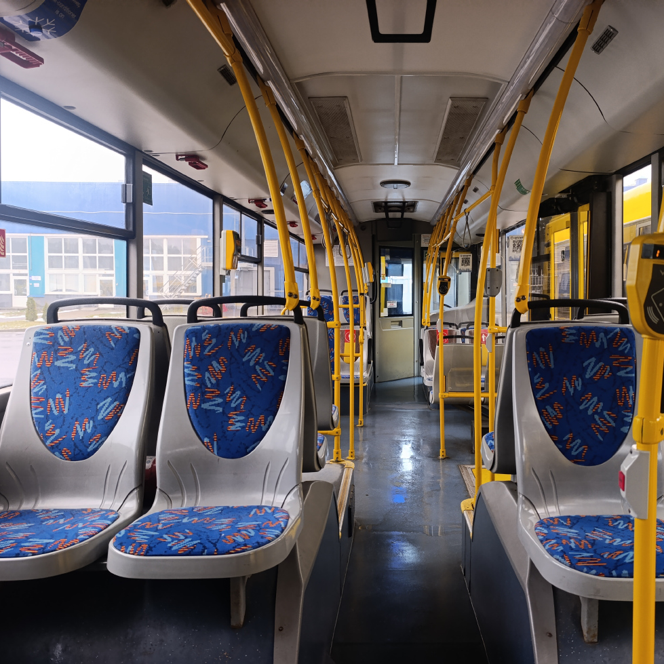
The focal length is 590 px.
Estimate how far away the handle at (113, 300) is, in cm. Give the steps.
Opposite edges: (47, 309), (161, 312)
Real span: about 35.7 cm
Span in the image = sqrt((161 - 47)^2 + (312 - 309)^2) = 114 px
Depth = focal length * real span / span in the image = 590 * 35.7 / 114 = 184.8 cm
